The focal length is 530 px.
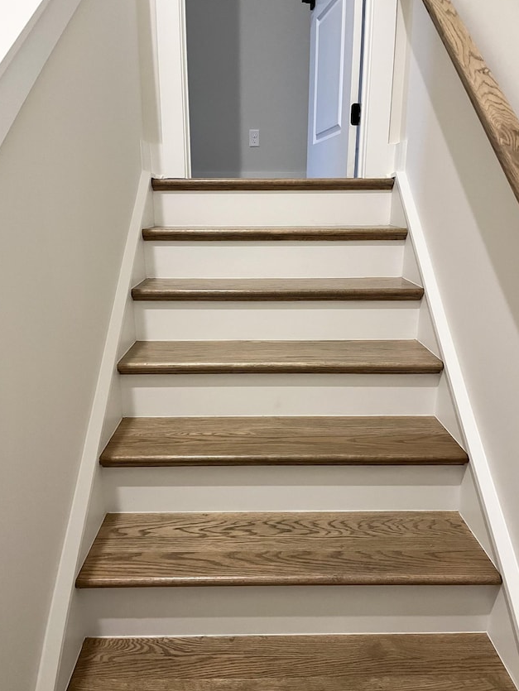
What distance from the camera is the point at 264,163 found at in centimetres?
391

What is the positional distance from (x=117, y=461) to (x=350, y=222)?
1298mm

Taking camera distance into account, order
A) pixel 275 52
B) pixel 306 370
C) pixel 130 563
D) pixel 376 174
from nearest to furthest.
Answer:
pixel 130 563, pixel 306 370, pixel 376 174, pixel 275 52

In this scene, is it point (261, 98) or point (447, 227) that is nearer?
point (447, 227)

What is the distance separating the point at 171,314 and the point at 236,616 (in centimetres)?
91

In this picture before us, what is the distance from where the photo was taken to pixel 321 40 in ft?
9.27

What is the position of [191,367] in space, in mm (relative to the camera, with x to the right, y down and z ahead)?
(-191, 61, 1488)

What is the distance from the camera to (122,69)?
67.8 inches

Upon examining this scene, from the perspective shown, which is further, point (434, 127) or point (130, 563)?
point (434, 127)

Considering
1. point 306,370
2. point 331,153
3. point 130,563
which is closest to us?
point 130,563

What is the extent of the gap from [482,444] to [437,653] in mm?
479

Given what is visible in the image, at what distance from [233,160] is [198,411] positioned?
111 inches

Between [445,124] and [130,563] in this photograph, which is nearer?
[130,563]

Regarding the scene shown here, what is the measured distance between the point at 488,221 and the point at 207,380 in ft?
2.76

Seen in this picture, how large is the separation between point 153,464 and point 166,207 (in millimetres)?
1134

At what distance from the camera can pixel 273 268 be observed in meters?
1.87

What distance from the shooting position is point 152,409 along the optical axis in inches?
61.2

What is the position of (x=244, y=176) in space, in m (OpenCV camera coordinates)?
(-0.11, -1.25, 3.90)

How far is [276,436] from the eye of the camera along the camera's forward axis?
1429 mm

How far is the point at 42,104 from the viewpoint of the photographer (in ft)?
3.38

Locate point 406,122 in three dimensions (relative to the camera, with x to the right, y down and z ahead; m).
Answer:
(0.57, -0.86, 2.04)

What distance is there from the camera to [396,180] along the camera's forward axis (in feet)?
6.62

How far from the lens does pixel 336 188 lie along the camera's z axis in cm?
204
